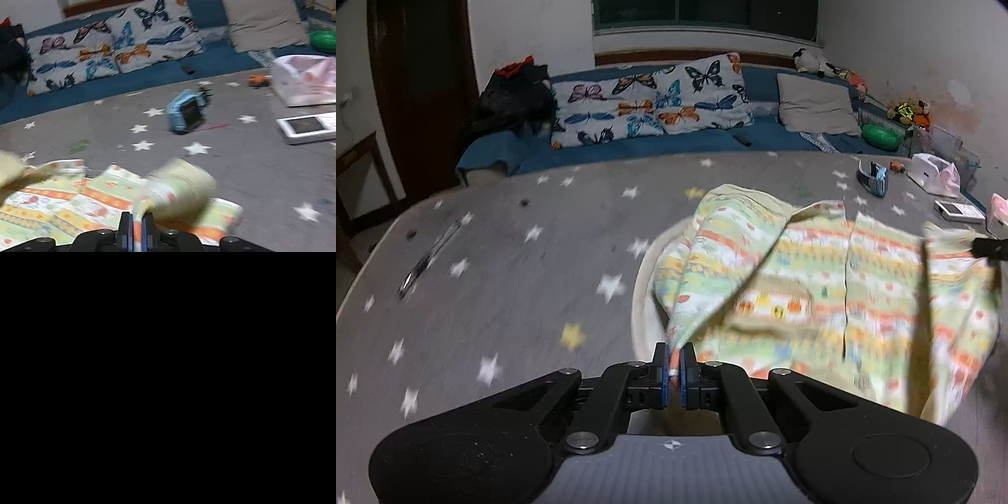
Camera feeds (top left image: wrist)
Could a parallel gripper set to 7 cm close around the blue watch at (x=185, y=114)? Yes
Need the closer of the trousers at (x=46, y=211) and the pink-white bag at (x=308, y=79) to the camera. trousers
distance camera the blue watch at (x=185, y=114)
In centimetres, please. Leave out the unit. 35.7
